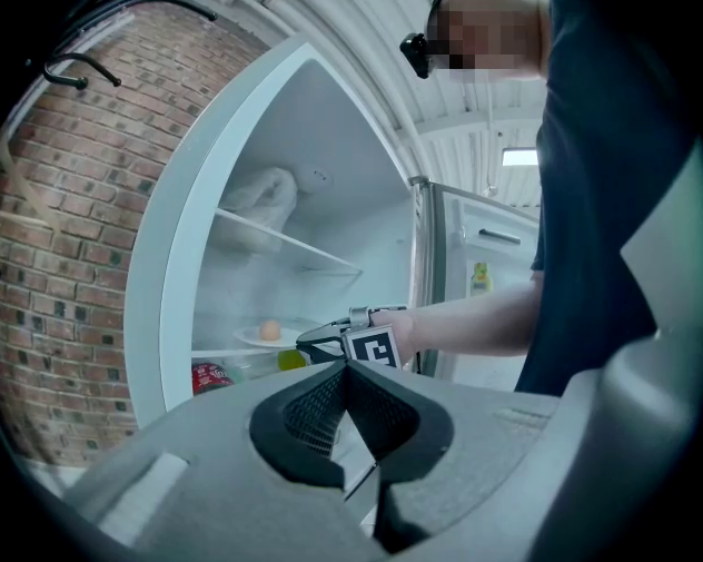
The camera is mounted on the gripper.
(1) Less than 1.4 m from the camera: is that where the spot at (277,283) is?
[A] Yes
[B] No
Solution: A
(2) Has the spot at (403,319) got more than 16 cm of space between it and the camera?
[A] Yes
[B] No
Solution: A
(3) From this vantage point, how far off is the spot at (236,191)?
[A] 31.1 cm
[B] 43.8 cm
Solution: A
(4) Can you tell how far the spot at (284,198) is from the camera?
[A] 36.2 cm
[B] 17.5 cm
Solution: A
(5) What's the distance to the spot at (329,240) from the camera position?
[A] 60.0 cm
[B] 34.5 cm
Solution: A
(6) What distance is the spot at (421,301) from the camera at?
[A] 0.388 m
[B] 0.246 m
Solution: A
